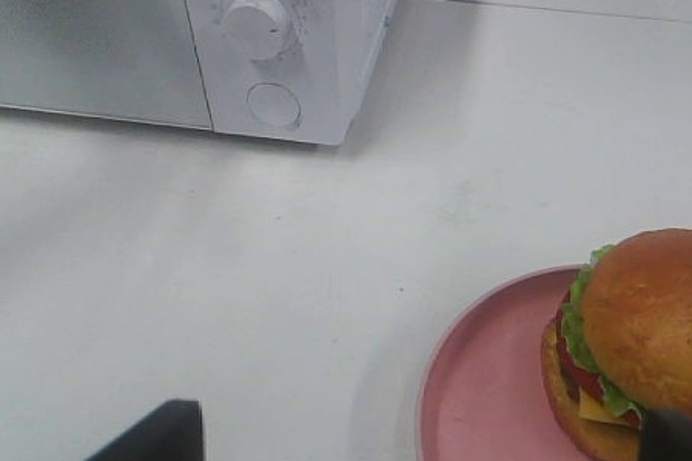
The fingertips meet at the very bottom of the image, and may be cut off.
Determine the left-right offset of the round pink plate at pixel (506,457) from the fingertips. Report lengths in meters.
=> Estimate: 0.042 m to the right.
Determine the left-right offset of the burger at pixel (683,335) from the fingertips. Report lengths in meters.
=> Estimate: 0.106 m to the right.
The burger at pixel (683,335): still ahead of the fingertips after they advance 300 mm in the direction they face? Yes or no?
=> No
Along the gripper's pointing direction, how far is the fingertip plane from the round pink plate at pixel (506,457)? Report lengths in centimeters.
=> Around 21.8 cm forward.
